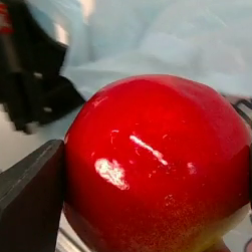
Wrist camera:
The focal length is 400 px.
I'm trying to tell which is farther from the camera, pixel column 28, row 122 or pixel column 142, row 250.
pixel column 28, row 122
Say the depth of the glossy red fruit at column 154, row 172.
12.3 centimeters
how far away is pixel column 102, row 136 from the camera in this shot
13.1 centimeters
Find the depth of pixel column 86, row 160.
13.1 centimeters
